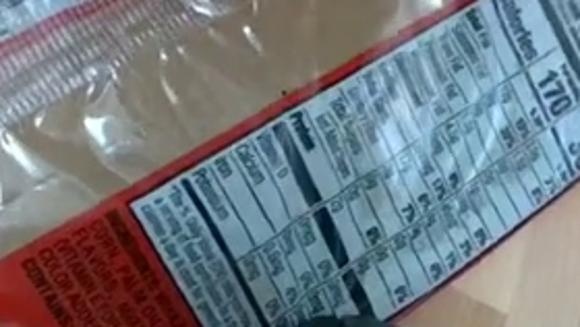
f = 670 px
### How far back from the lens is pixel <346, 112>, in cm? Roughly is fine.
Estimated at 12 centimeters.

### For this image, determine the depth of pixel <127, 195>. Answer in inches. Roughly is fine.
4 inches, roughly.

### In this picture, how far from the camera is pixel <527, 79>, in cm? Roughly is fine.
Estimated at 14 centimeters.

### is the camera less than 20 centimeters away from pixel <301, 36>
yep

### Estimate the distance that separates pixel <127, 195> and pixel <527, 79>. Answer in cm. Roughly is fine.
8 centimeters or so.

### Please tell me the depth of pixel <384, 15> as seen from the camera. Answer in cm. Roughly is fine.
Close to 13 centimeters.

